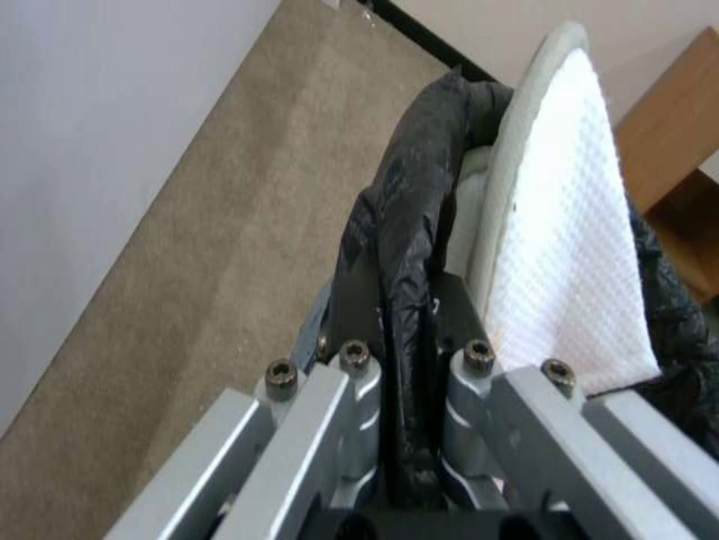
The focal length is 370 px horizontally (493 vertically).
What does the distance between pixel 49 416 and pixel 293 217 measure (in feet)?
1.39

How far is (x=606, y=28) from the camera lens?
43.23 inches

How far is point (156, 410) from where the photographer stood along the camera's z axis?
48.6 cm

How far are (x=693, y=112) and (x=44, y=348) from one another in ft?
4.84

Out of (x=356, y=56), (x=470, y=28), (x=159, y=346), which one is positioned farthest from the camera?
(x=470, y=28)

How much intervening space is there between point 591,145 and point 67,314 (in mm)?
568

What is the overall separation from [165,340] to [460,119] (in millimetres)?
516

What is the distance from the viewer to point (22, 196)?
335 mm

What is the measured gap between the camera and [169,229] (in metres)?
0.60

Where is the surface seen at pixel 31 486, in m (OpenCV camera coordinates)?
(-0.365, 0.183, 0.408)

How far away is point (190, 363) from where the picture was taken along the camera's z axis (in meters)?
0.53

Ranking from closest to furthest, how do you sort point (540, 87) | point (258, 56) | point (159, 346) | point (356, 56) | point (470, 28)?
point (540, 87) → point (159, 346) → point (258, 56) → point (356, 56) → point (470, 28)

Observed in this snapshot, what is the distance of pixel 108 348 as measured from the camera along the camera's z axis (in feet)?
1.62

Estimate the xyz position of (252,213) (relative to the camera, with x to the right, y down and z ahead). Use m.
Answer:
(-0.196, -0.075, 0.679)

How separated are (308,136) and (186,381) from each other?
478mm

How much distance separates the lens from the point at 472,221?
0.423ft

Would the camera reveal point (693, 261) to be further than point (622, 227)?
Yes

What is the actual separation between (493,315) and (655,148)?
4.272ft

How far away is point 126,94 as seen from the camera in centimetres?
43.7

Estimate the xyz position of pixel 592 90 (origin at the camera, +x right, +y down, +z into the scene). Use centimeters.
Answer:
(7.6, -4.3, 11.9)

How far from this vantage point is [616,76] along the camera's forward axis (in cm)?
117.0

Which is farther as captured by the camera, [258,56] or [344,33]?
[344,33]

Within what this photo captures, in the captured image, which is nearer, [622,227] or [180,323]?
[622,227]
